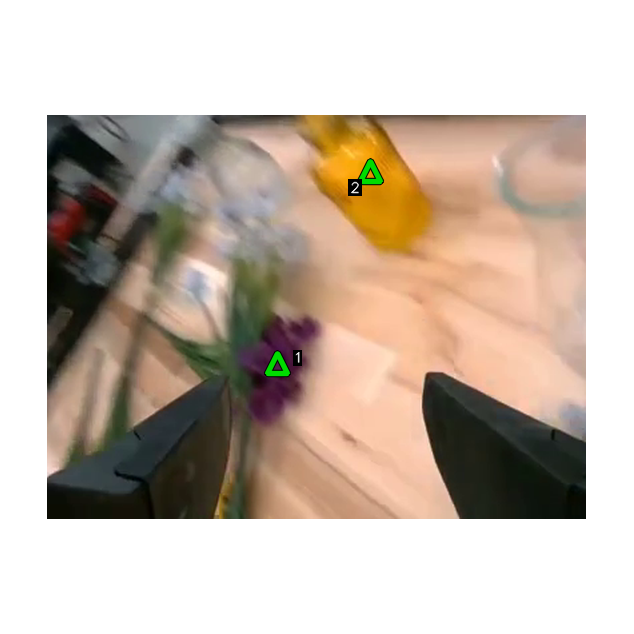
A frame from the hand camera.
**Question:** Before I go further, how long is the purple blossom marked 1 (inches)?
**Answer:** 3.6in

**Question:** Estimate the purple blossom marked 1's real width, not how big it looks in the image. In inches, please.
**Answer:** 2.1in

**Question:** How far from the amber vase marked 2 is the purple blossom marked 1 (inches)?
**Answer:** 6.7in

